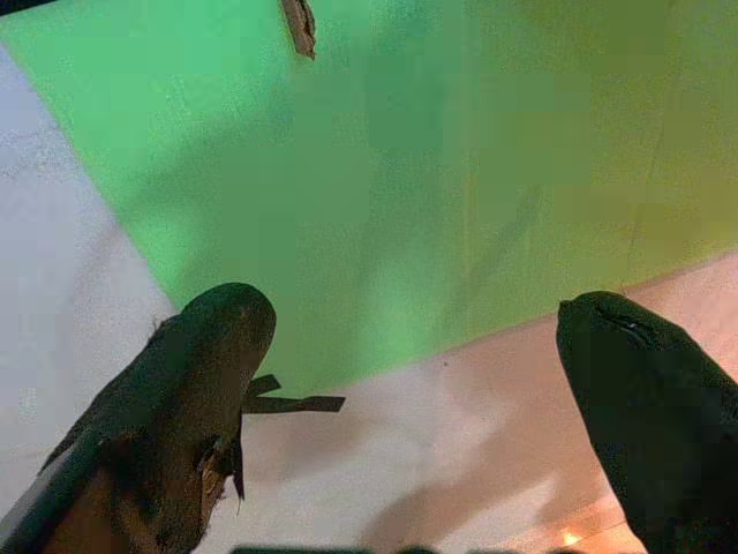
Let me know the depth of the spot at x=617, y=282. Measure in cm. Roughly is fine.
33 cm

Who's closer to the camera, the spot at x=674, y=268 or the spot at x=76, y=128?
the spot at x=76, y=128

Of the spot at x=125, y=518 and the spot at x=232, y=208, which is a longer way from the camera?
the spot at x=232, y=208

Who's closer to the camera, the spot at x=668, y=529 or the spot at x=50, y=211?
the spot at x=668, y=529

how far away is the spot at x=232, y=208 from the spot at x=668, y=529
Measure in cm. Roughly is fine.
19 cm

